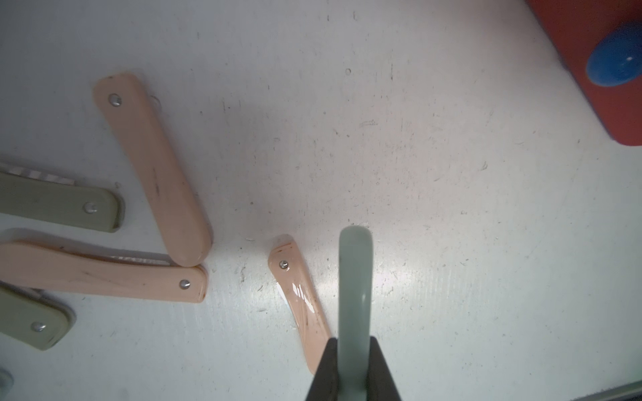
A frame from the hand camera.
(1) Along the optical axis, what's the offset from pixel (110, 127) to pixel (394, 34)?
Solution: 2.3 cm
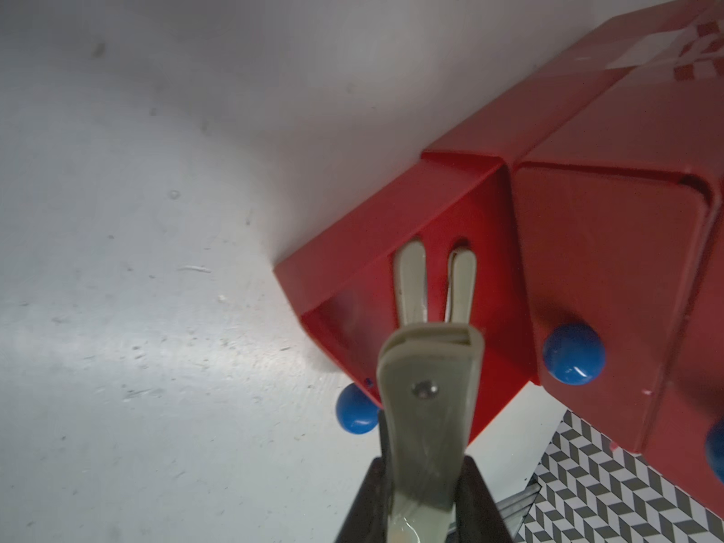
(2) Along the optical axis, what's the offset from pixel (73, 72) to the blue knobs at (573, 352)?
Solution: 2.6 cm
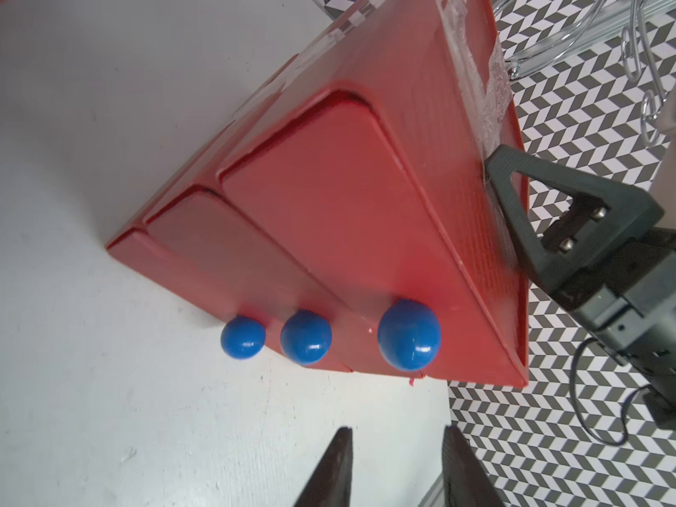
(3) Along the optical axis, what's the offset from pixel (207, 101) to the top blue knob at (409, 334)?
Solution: -15.5 cm
